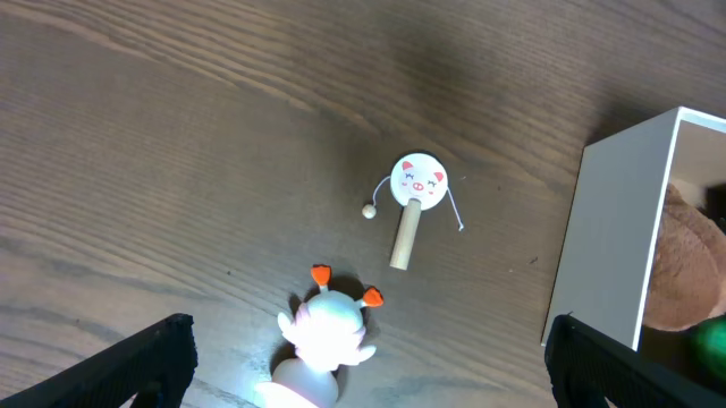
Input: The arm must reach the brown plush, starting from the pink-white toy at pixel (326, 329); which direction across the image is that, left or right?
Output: right
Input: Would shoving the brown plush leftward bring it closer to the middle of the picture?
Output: yes
